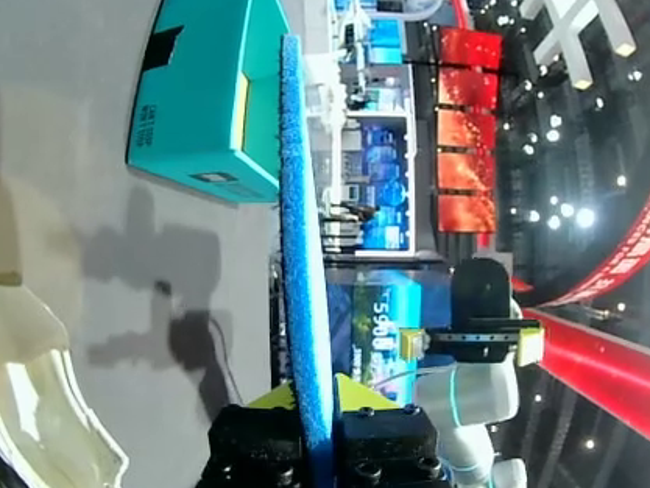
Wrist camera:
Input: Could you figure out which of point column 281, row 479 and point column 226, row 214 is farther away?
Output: point column 226, row 214
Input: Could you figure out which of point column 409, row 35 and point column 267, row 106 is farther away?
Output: point column 409, row 35
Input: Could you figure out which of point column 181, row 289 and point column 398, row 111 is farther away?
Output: point column 398, row 111
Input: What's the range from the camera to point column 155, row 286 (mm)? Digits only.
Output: 399
